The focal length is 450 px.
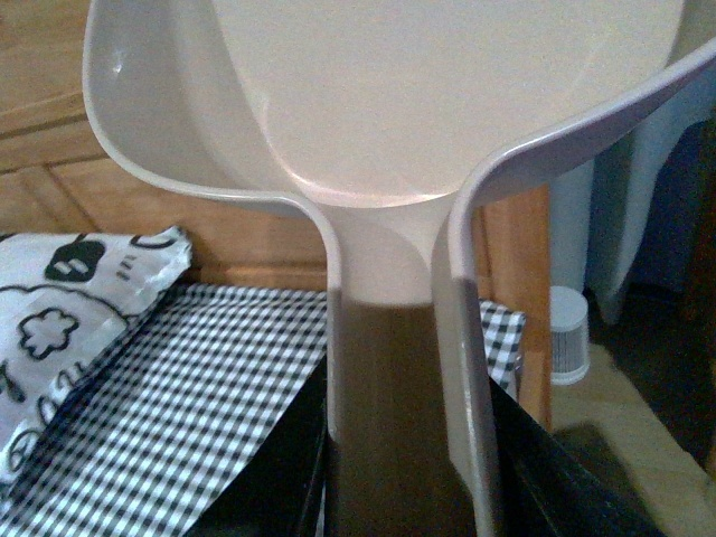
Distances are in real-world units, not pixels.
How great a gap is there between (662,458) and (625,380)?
21.8cm

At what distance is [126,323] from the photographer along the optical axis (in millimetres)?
586

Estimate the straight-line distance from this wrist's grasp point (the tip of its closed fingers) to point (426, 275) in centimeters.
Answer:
2.2

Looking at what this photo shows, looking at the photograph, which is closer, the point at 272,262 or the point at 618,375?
the point at 272,262

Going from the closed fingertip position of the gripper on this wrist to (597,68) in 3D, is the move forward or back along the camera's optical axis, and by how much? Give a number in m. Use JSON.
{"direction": "forward", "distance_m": 0.045}

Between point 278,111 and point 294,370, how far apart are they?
1.258 ft

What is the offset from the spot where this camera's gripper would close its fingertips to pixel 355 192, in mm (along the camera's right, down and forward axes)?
(-10, -54, 77)

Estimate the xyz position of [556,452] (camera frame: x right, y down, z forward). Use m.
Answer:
(0.032, 0.029, 0.071)

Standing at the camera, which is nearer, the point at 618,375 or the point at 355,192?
the point at 355,192

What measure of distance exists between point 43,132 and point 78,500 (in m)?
0.521

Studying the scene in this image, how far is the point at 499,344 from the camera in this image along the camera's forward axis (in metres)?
0.507

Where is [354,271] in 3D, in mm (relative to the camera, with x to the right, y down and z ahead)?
(-1, -1, 98)

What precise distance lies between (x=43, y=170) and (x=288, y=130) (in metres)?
0.709

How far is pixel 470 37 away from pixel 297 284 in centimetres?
53.9

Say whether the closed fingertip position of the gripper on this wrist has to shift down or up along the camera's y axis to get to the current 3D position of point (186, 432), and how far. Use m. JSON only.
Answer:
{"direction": "down", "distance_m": 0.160}

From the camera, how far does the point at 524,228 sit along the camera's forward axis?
0.462 metres

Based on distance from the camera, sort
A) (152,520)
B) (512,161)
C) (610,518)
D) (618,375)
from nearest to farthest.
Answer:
1. (610,518)
2. (512,161)
3. (152,520)
4. (618,375)

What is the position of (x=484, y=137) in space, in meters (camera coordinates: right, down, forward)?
(0.046, -0.050, 0.161)

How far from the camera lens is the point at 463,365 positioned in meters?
0.076

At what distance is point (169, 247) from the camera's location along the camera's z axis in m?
0.661

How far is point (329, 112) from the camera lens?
18.7 cm

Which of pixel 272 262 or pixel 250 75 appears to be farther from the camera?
pixel 272 262

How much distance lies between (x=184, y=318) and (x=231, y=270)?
10.2 centimetres

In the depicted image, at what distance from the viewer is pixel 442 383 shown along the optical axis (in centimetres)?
8.8

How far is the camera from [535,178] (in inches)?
4.27

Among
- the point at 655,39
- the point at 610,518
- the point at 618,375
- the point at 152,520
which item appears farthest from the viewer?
the point at 618,375

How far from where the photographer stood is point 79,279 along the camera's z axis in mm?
608
